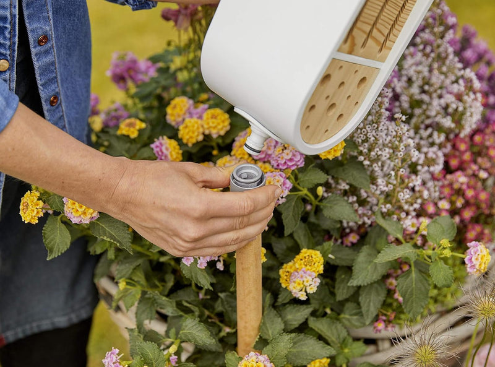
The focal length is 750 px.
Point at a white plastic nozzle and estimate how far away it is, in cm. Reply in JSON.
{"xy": [255, 141], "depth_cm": 78.7}
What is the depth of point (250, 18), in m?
0.72
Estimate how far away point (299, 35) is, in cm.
68.6
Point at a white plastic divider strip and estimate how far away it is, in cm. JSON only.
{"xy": [357, 60], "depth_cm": 70.8}
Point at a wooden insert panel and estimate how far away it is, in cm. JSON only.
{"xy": [336, 99], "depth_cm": 73.3}
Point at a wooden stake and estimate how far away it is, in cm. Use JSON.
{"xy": [248, 295], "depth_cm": 84.8}
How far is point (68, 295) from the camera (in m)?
1.16
